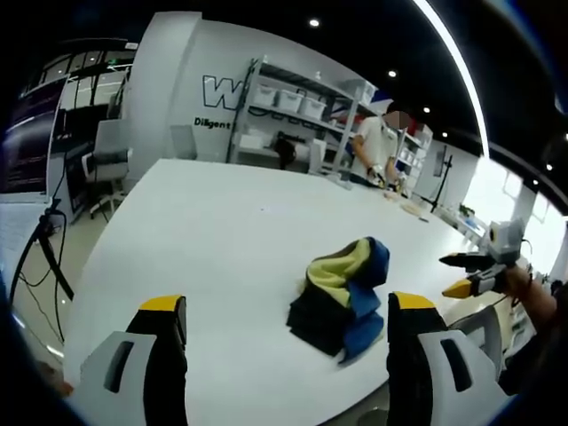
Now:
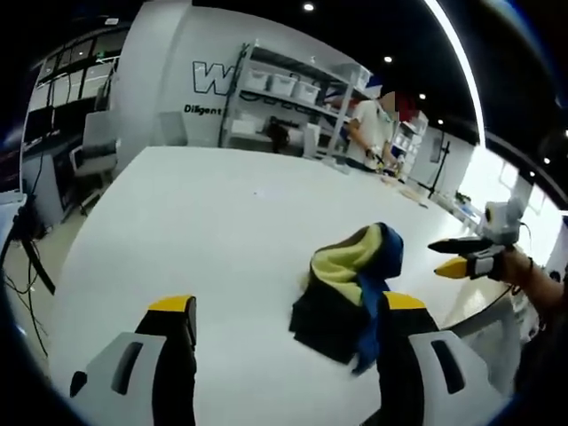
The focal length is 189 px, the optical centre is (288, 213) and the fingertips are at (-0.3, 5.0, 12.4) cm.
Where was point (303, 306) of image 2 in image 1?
[299, 306]
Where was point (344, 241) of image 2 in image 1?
[337, 253]
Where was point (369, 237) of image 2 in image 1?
[358, 249]
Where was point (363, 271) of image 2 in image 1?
[352, 278]
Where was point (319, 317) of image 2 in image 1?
[312, 315]
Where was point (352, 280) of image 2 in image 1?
[343, 285]
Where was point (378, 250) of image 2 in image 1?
[366, 261]
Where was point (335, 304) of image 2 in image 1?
[327, 305]
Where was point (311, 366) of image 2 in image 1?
[303, 357]
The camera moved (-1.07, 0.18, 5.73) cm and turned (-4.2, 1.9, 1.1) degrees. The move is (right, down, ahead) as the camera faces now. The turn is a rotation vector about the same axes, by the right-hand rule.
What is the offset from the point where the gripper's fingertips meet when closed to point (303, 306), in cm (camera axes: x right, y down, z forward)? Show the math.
In image 1: (299, 306)
Lens distortion: too large to triangulate
Depth ≈ 24.2 cm
Right of the camera ≈ 2.1 cm
Down from the camera ≈ 13.1 cm
Offset = (right, down, depth) - fingertips = (2.1, 13.1, 24.2) - (-0.3, 5.0, 12.4) = (2.4, 8.1, 11.8) cm
Between the fingers? no
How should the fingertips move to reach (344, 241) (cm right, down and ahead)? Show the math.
In image 1: (337, 253)
Lens distortion: small
Corrected for the turn = (337, 253) rotated by (4.2, -1.9, -1.1) degrees = (330, 238)
Parallax in x = 330 - 344 = -14 px
Pixels from centre = 330 - 288 = 42 px
Depth = (focal length * move right - pixels from centre * move ahead) / parallax = (189 * (-1.07) - 42 * 5.73) / (-14) = (-202.23 - 240.66) / (-14) = -442.89 / (-14) = 31.6 cm
Right of the camera ≈ 9.9 cm
Down from the camera ≈ 5.0 cm
Offset = (right, down, depth) - fingertips = (9.9, 5.0, 31.6) - (-0.3, 5.0, 12.4) = (10.2, 0.0, 19.2) cm
Between the fingers? no
